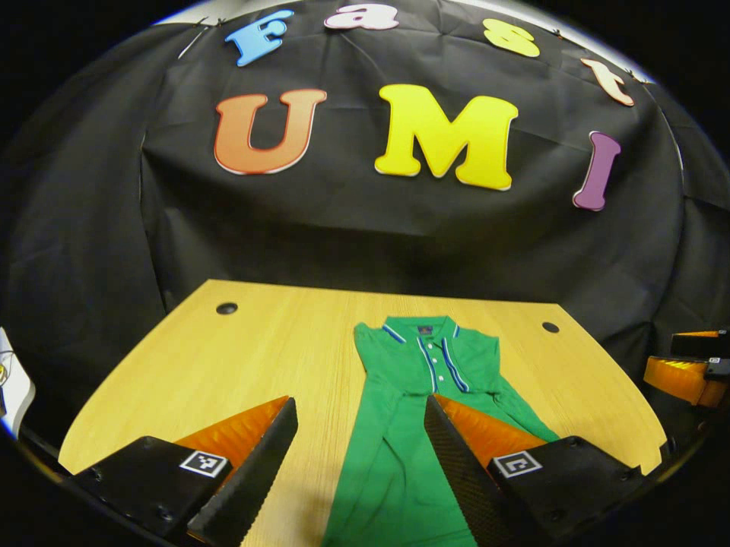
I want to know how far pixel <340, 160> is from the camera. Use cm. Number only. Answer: 45.6
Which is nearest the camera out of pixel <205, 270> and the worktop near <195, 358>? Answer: worktop near <195, 358>
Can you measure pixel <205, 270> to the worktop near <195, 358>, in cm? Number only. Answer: 34.5
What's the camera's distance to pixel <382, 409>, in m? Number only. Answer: 0.270
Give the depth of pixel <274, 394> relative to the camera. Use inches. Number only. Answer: 11.0
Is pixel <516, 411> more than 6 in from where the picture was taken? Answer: Yes
